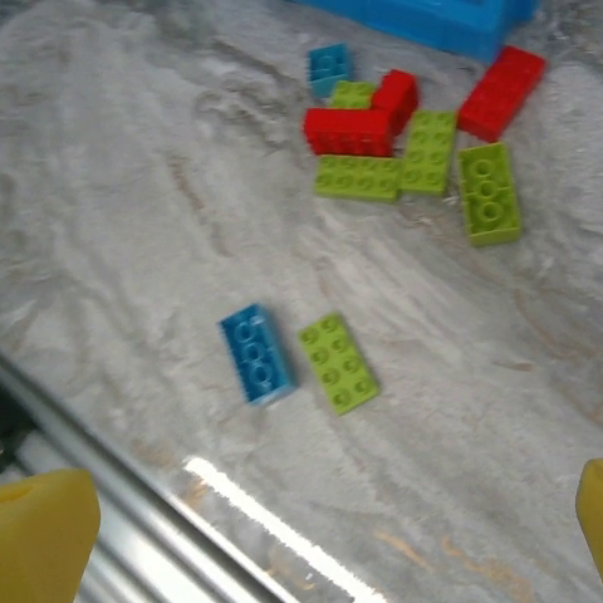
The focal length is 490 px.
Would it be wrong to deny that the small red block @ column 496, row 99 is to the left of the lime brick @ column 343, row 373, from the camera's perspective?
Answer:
no
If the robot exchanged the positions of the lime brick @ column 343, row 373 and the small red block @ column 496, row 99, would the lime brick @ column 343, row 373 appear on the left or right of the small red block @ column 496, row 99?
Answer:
right
